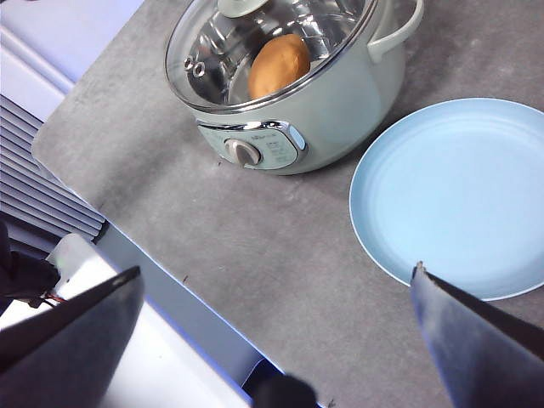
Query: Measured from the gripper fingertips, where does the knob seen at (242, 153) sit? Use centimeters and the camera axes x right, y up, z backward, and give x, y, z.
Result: (-3.6, 7.6, -25.2)
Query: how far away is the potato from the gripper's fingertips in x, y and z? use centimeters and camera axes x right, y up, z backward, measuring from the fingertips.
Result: (0.4, 17.2, -26.2)
